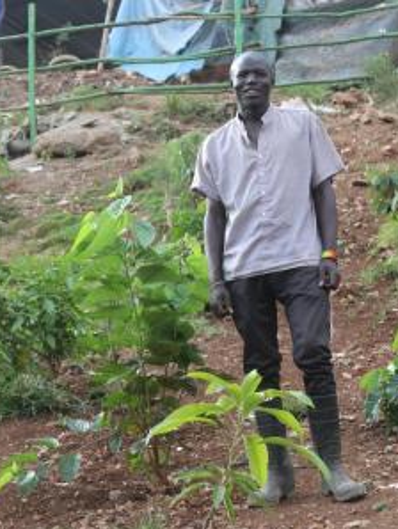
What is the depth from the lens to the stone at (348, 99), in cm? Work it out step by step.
Edges: (332, 99), (361, 100)
Actual size across the view ≈ 27.2 cm
Size in pixels = √((361 − 332)² + (100 − 99)²) = 29 px
Focal length ≈ 1150 px
Distance = focal length × actual size ÷ size in pixels = 1150 × 27.2 ÷ 29 = 1078.6 cm
